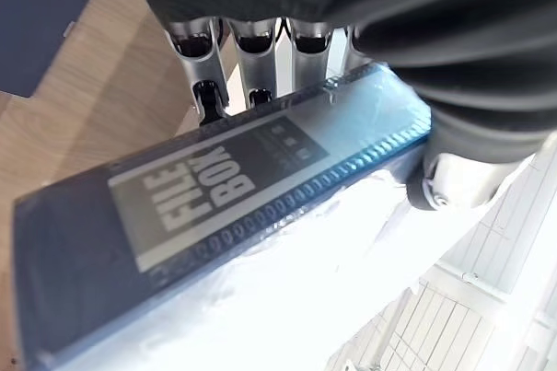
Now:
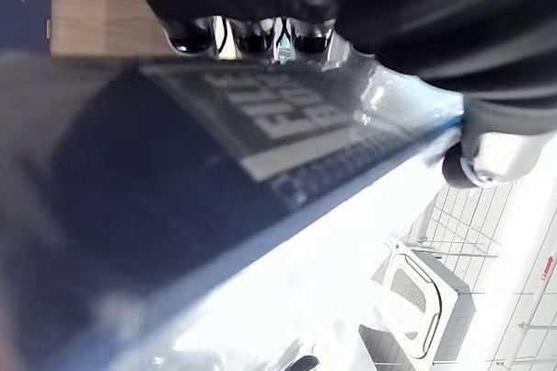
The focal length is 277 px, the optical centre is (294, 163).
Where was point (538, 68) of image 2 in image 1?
on the gripper
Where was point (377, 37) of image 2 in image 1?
on the gripper
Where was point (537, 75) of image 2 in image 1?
on the gripper
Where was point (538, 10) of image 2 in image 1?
on the gripper
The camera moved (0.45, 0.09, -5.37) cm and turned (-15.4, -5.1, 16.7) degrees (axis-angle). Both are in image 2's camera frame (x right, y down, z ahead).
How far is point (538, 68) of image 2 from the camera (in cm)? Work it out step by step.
Match in image 1: it moves with the camera, so can't triangulate
Depth by eye ≈ 5.0 cm
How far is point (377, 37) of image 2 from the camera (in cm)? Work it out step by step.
Match in image 1: it moves with the camera, so can't triangulate
Depth by eye ≈ 6.1 cm
